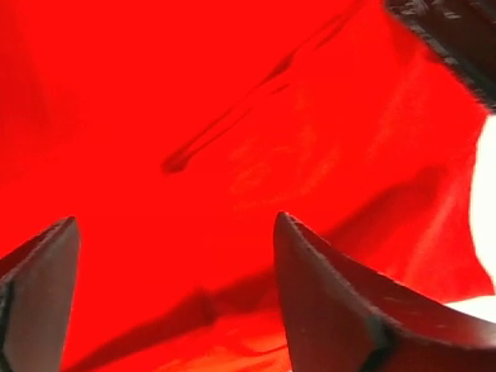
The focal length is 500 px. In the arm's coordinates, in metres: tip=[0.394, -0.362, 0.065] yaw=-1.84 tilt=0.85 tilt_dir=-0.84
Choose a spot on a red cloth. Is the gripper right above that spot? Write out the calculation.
Red cloth: pixel (4, 38)
Where the gripper would land: (109, 195)
Offset right in the image ≈ -0.035 m
Offset up in the image ≈ 0.057 m
Image right, in the arm's axes = (cos(yaw), sin(yaw)) = (cos(-1.84), sin(-1.84)) = (-0.266, -0.964)
Image up, in the arm's axes = (-sin(yaw), cos(yaw)) = (0.964, -0.266)
Move = offset right · image right + offset up · image up = -0.035 · (-0.266, -0.964) + 0.057 · (0.964, -0.266) = (0.064, 0.019) m
New position = tip + move = (0.394, -0.362) + (0.064, 0.019) = (0.458, -0.343) m
Length of the move = √(0.064² + 0.019²) = 0.067 m
Lined up (within 0.02 m)? 0.067 ≥ 0.02, so no
